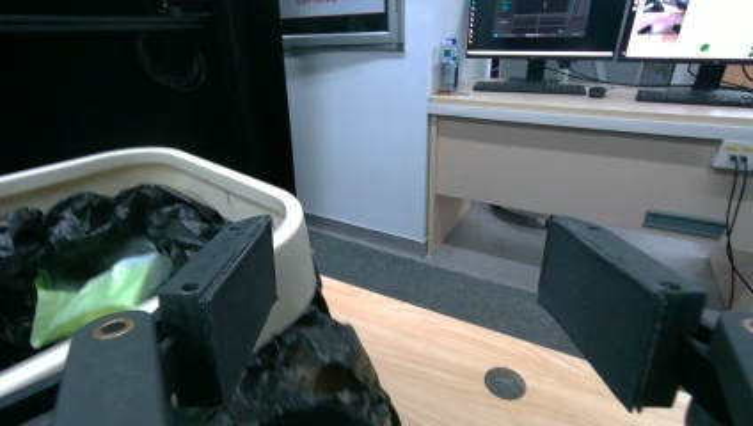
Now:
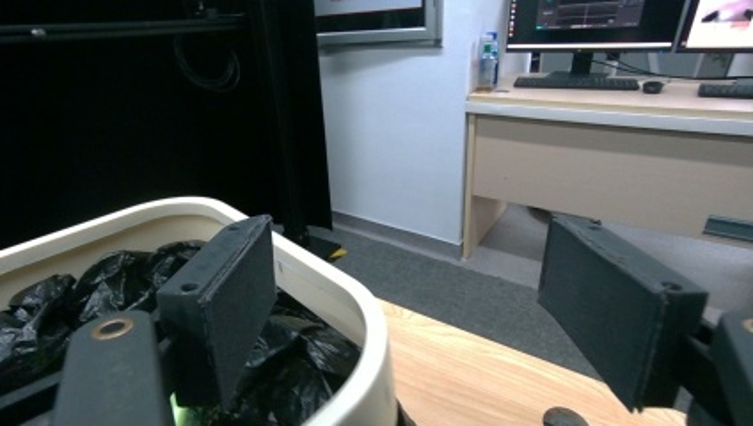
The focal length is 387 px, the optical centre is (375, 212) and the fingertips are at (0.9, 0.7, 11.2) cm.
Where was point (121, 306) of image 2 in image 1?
[87, 230]
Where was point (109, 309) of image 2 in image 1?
[76, 233]
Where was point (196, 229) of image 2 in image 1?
[157, 176]
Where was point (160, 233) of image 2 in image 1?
[124, 180]
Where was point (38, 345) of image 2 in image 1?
[14, 252]
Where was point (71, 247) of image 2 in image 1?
[38, 186]
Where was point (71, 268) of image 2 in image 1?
[39, 205]
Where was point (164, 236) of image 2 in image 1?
[127, 183]
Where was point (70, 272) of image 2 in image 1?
[38, 206]
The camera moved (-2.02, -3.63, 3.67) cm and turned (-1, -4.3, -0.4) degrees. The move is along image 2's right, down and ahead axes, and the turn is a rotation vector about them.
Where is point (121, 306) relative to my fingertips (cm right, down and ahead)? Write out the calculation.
Match in image 1: (87, 230)
Lens distortion: small
Corrected for the turn = (87, 230) rotated by (1, 4.3, 0.4) degrees = (130, 221)
Shift in y = 221 − 306 = -85 px
Pixels from centre = 221 − 212 = 9 px
Depth = (focal length × move down − pixels from centre × move ahead) ÷ shift = (387 × (-3.63) − 9 × 3.67) ÷ (-85) = (-1404.81 − 33.03) ÷ (-85) = -1437.84 ÷ (-85) = 16.9 cm
Right of the camera = (x − centre x) × depth ÷ focal length = (121 − 375) × 16.9 ÷ 387 = -11.1 cm
Down from the camera = (y − centre y) × depth ÷ focal length = (306 − 212) × 16.9 ÷ 387 = 4.1 cm
From the fingertips = (right, down, depth) − fingertips = (-11.1, 4.1, 16.9) − (0.9, 0.7, 11.2) = (-12.0, 3.4, 5.7) cm
Is that point where the fingertips would close? no
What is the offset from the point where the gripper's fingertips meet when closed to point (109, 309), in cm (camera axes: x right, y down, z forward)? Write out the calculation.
Match in image 1: (76, 233)
Lens distortion: small
Corrected for the turn = (76, 233) rotated by (1, 4.3, 0.4) degrees = (120, 223)
Shift in y = 223 − 309 = -86 px
Pixels from centre = 223 − 212 = 11 px
Depth = (focal length × move down − pixels from centre × move ahead) ÷ shift = (387 × (-3.63) − 11 × 3.67) ÷ (-86) = (-1404.81 − 40.37) ÷ (-86) = -1445.18 ÷ (-86) = 16.8 cm
Right of the camera = (x − centre x) × depth ÷ focal length = (109 − 375) × 16.8 ÷ 387 = -11.5 cm
Down from the camera = (y − centre y) × depth ÷ focal length = (309 − 212) × 16.8 ÷ 387 = 4.2 cm
From the fingertips = (right, down, depth) − fingertips = (-11.5, 4.2, 16.8) − (0.9, 0.7, 11.2) = (-12.4, 3.5, 5.6) cm
Is that point where the fingertips would close? no
